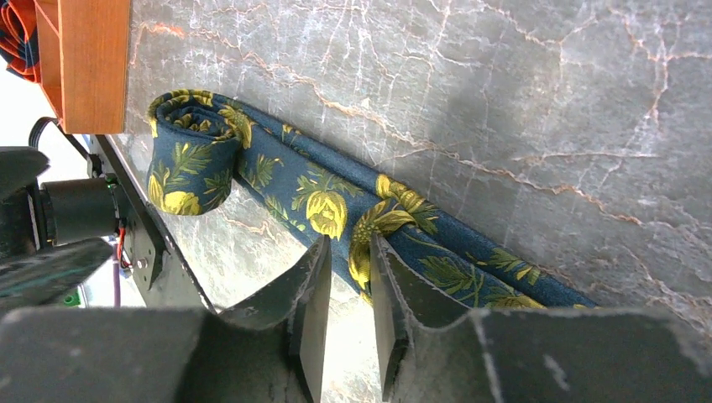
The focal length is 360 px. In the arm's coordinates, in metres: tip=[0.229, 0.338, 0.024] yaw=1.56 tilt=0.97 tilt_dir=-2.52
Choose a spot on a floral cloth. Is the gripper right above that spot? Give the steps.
Floral cloth: pixel (327, 196)
Going straight down, the gripper lands at: (351, 243)
Offset right in the picture: about -0.017 m
Offset up in the picture: about 0.017 m
Picture right, in the arm's axes = (cos(yaw), sin(yaw)) = (cos(1.56), sin(1.56)) = (0.011, 1.000)
Picture up, in the arm's axes = (-sin(yaw), cos(yaw)) = (-1.000, 0.011)
Move = offset right * picture right + offset up * picture up = -0.017 * (0.011, 1.000) + 0.017 * (-1.000, 0.011) = (-0.017, -0.017) m
Goal = tip + move = (0.229, 0.338) + (-0.017, -0.017) = (0.212, 0.321) m
Length of the move = sqrt((-0.017)^2 + (-0.017)^2) = 0.024 m
Lined up (within 0.02 m)? 0.024 >= 0.02, so no
